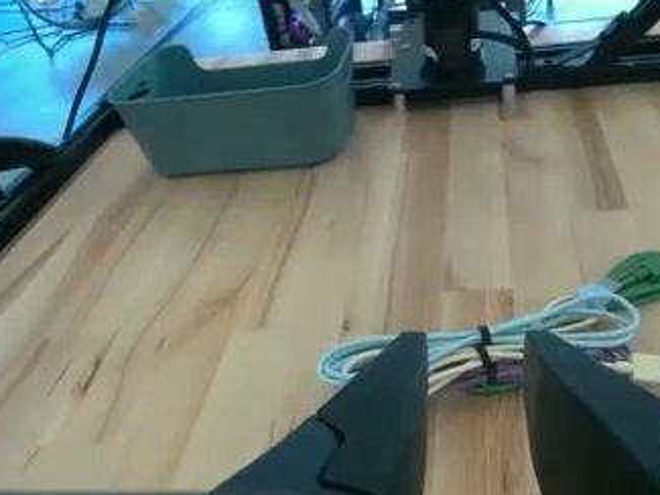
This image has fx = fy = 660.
If I'm looking through this camera, how far away is the spot at x=291, y=441 (m)? Roughly is fine.
Roughly 0.07m

Estimate the distance that separates the spot at x=437, y=47 and the spot at x=277, y=268. Give it in m. Roughly is fine.
Roughly 0.30m

Say the depth of the spot at x=488, y=69. Give it in m. Roughly is fine.
Roughly 0.64m

Give me the depth of the spot at x=636, y=140. Give it in m. Roughly is fine.
Roughly 0.53m

Say the depth of the spot at x=496, y=372. Give it in m. Roughly is fine.
Roughly 0.34m

